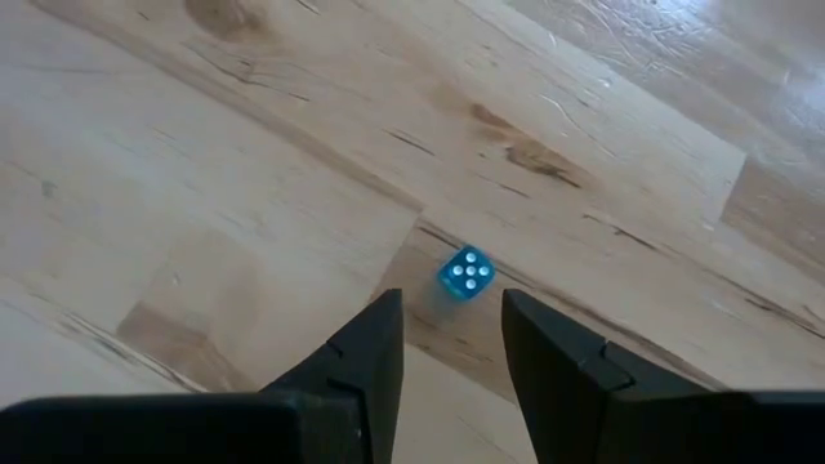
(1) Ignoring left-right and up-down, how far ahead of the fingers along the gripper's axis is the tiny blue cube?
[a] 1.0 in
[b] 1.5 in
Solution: a
